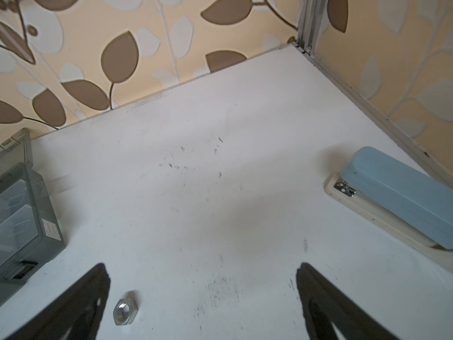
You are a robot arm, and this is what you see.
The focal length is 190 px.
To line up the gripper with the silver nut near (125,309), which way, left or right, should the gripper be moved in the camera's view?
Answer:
left
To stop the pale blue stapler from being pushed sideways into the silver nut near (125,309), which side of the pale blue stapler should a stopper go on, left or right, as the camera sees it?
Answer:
left
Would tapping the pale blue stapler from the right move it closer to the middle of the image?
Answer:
yes
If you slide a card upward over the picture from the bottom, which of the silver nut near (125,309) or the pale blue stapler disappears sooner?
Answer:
the silver nut
